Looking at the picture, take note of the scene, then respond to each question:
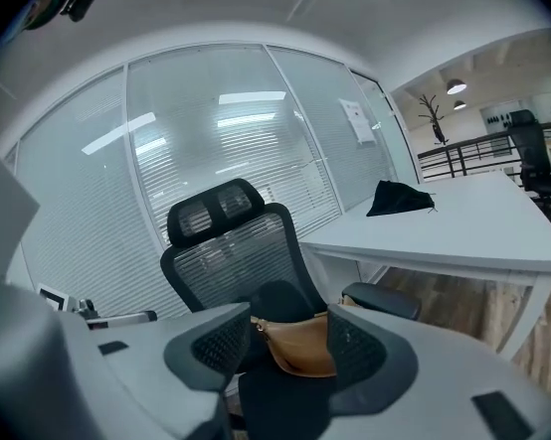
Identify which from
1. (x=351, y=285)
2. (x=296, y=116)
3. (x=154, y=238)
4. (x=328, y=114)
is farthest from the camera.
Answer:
(x=328, y=114)

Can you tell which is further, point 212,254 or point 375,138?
point 375,138

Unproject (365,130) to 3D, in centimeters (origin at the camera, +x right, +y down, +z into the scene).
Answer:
(88.8, -91.2, 124.3)

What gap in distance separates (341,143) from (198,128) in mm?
1035

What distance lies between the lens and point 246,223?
58.4cm

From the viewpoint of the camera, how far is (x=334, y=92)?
1.140 metres

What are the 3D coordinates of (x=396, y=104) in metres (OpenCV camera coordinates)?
(1.957, -1.952, 1.703)

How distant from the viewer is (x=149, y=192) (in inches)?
24.07

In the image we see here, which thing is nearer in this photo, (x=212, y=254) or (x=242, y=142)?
(x=212, y=254)

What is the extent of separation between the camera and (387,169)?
53.29 inches

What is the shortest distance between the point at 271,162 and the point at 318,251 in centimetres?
57.3

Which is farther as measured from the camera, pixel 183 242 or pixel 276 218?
pixel 276 218

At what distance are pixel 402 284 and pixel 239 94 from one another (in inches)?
74.99

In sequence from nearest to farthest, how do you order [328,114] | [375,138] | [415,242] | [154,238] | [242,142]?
[415,242] → [154,238] → [242,142] → [328,114] → [375,138]

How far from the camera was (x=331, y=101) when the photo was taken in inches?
43.45

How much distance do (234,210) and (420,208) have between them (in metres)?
0.805

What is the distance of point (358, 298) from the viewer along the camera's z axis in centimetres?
37.5

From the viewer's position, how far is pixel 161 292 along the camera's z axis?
588 mm

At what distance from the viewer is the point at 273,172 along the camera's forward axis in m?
0.855

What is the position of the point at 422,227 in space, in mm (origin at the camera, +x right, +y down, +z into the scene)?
(485, 21, 371)

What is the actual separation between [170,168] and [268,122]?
629mm

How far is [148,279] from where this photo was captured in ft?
1.879

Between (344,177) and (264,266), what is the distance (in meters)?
0.921
